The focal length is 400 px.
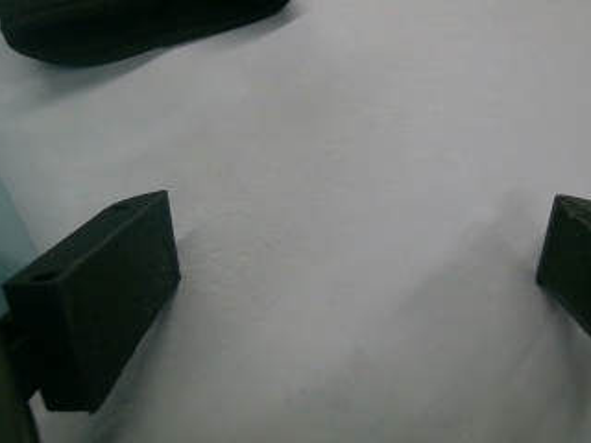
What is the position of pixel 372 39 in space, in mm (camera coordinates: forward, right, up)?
(132, 26, 61)

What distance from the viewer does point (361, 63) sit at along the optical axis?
12.8 cm

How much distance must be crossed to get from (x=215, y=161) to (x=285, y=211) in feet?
0.08

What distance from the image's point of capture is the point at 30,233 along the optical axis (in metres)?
0.11

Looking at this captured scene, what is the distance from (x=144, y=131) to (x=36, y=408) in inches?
2.90

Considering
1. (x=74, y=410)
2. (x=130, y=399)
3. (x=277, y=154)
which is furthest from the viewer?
(x=277, y=154)

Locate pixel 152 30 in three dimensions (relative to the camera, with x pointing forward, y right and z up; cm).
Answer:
(13.3, -4.6, 6.1)

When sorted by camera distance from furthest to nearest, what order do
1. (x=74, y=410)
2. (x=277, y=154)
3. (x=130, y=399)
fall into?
(x=277, y=154)
(x=130, y=399)
(x=74, y=410)

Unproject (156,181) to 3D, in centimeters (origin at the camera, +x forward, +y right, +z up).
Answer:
(11.4, -3.8, 1.1)

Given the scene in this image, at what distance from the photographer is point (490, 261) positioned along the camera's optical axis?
0.321ft

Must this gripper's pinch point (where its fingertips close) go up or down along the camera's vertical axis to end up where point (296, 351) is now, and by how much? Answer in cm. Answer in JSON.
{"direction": "down", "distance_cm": 3.4}

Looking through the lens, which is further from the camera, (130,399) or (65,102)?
(65,102)

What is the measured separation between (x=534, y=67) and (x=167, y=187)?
121 millimetres

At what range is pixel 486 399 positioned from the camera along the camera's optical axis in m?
0.09

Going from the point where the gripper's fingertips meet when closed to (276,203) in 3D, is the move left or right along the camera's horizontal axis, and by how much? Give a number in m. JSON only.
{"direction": "left", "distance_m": 0.020}

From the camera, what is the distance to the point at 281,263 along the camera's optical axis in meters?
0.10

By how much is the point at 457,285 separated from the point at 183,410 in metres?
0.07

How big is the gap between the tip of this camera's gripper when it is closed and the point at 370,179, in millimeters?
10

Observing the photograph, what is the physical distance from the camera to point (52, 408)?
0.07 metres

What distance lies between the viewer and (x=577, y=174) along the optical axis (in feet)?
0.35

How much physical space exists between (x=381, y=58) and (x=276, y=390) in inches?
4.09

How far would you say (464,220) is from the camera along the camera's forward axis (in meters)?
0.10

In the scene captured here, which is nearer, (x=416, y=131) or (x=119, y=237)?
(x=119, y=237)

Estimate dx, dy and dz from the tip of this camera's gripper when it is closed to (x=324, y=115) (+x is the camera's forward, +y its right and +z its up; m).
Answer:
(0.013, -0.006, 0.027)

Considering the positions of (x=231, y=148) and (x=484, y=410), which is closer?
(x=484, y=410)

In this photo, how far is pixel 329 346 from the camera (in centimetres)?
9.2

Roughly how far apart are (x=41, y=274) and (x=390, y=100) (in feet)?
0.33
